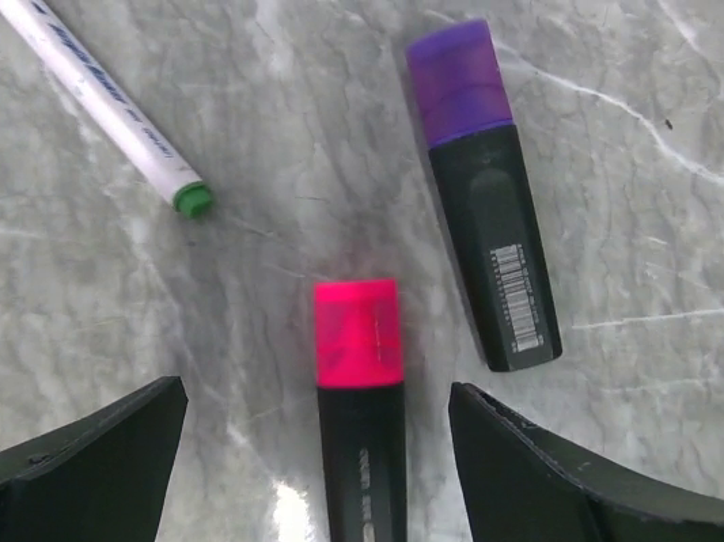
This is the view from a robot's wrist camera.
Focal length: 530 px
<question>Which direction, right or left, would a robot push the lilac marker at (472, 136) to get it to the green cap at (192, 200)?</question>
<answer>left</answer>
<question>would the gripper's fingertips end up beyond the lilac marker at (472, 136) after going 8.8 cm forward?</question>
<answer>yes</answer>
